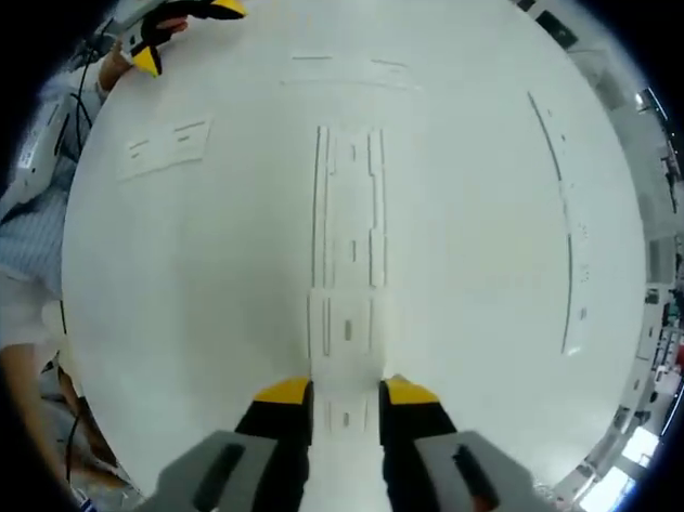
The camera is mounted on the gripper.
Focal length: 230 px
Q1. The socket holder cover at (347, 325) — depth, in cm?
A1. Approximately 11.1 cm.

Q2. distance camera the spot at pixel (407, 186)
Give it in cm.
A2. The spot at pixel (407, 186) sits about 13.4 cm away.

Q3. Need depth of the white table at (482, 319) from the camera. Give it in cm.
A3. About 13.1 cm from the camera.

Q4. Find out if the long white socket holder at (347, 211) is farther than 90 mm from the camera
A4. Yep.

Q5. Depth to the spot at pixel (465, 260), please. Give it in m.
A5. Maybe 0.133 m.

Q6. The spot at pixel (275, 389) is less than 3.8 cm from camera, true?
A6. Nope.

